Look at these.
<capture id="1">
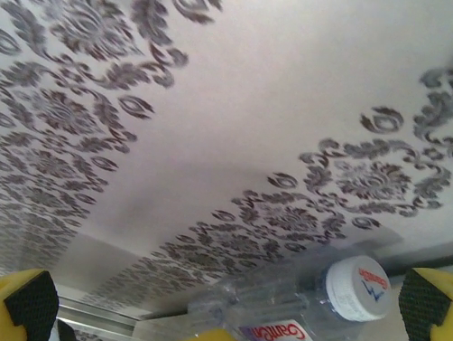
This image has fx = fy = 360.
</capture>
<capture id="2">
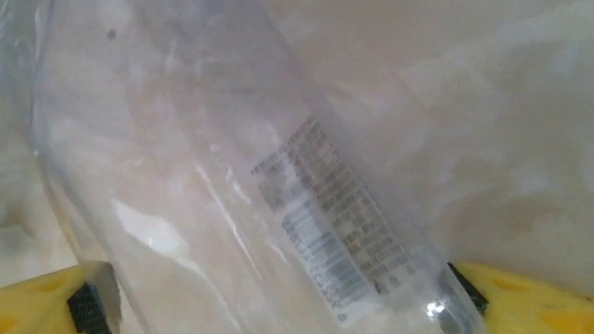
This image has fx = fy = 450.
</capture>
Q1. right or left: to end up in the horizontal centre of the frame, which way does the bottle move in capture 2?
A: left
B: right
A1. B

